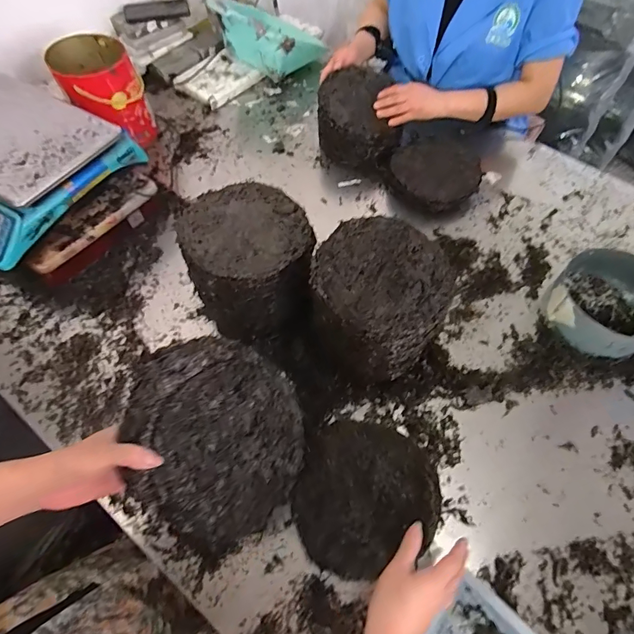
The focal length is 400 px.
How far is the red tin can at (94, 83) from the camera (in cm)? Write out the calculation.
Edges: (75, 33), (144, 147)
Real size: about 30.8 cm
Size in the image = sqrt((144 - 75)^2 + (147 - 33)^2) = 133 px
Depth = focal length * real size / size in the image = 400 * 30.8 / 133 = 92.6 cm
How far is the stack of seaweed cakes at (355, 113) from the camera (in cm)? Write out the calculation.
Edges: (359, 65), (359, 172)
Real size: about 25.4 cm
Size in the image = 172 - 65 = 107 px
Depth = focal length * real size / size in the image = 400 * 25.4 / 107 = 95.0 cm
